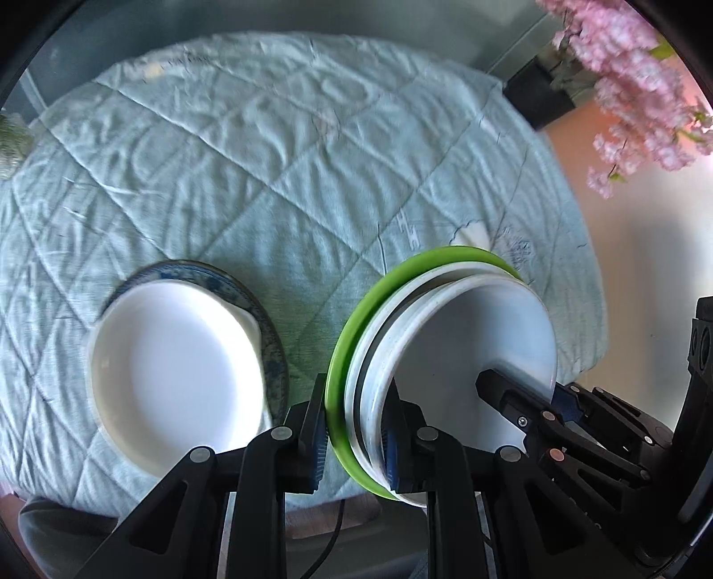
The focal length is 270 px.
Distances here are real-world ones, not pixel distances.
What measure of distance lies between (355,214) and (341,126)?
0.111 metres

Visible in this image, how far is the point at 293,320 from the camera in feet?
0.694

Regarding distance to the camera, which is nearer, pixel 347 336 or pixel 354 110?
pixel 347 336

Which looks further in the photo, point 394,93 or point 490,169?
point 490,169

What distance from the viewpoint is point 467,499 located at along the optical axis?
5.0cm

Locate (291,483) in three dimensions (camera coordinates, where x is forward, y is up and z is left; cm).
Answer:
(6.6, -5.1, 1.9)

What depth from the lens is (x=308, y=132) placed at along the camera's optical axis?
234 millimetres

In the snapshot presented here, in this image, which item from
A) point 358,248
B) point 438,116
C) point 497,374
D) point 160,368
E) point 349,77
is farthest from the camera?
point 438,116

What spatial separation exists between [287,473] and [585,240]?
529 millimetres

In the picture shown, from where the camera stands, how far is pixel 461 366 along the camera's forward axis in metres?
0.146

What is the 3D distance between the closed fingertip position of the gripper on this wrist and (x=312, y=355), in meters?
0.090

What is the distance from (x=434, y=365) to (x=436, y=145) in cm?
26.7

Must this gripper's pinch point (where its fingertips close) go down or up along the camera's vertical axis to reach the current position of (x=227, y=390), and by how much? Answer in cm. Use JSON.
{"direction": "down", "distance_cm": 2.5}

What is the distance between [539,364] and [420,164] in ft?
0.792

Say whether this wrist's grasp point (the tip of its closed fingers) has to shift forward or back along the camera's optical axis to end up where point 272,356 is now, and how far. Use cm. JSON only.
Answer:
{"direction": "forward", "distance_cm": 6.3}

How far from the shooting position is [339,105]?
248mm

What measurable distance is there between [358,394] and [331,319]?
0.427ft

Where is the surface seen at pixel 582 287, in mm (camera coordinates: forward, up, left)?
(333, 35, -367)

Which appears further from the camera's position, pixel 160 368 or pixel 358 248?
pixel 358 248

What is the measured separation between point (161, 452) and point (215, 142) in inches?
11.00

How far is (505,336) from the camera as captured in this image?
126 mm

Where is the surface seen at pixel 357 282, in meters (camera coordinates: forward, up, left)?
(0.230, 0.023, 0.000)

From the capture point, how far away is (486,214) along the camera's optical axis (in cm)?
28.3

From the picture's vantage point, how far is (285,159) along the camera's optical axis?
22.4 centimetres

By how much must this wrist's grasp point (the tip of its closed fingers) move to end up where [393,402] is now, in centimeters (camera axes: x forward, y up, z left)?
(-3.6, 0.1, -1.4)

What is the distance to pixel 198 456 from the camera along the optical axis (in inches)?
2.55

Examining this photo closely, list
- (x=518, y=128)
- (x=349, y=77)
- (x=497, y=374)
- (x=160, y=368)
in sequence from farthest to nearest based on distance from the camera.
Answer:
(x=518, y=128)
(x=349, y=77)
(x=160, y=368)
(x=497, y=374)
